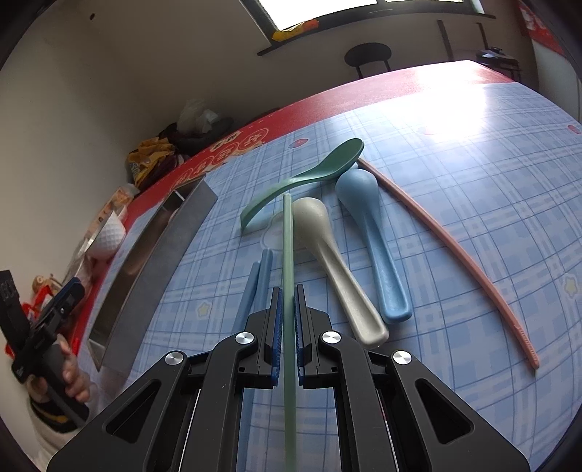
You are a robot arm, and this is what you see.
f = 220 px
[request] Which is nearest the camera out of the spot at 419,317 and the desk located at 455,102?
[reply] spot at 419,317
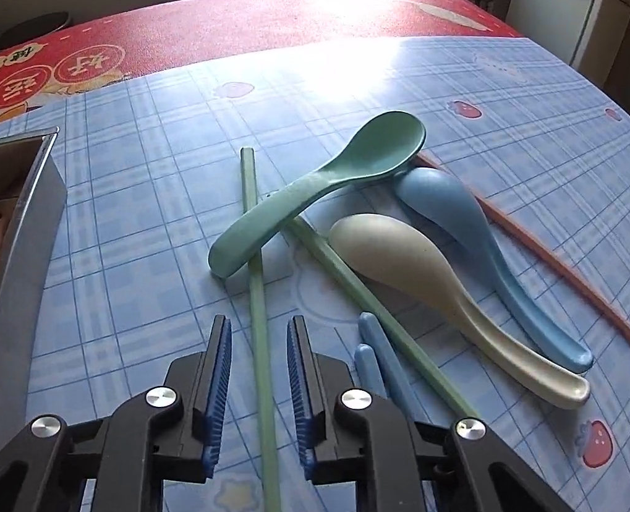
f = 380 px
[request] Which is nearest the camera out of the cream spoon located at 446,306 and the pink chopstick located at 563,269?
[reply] cream spoon
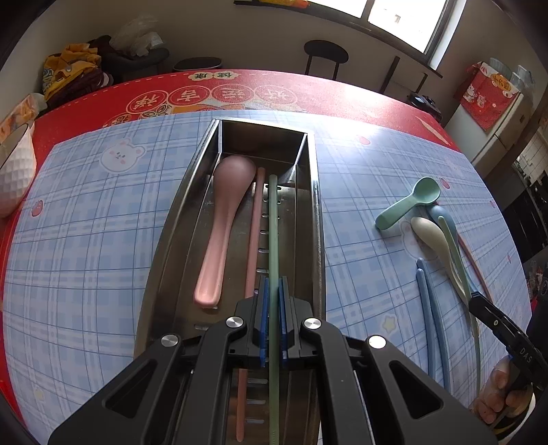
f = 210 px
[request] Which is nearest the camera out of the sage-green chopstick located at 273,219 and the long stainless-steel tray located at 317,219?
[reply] long stainless-steel tray
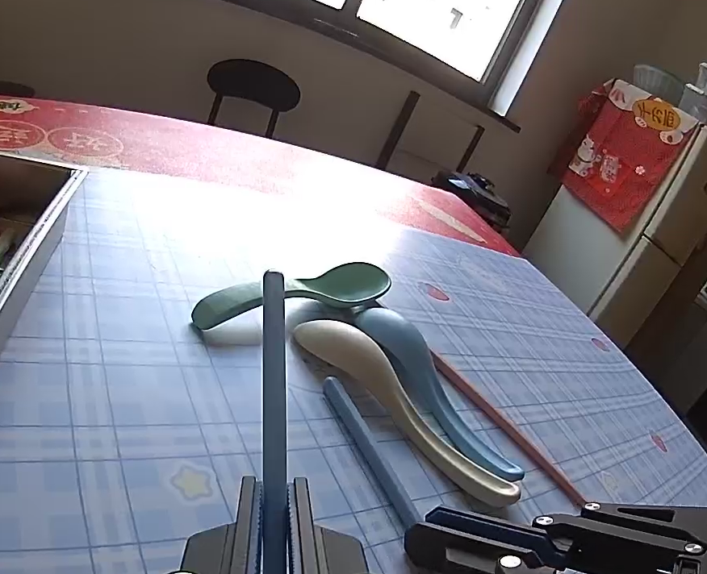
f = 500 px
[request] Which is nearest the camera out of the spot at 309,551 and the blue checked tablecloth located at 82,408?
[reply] spot at 309,551
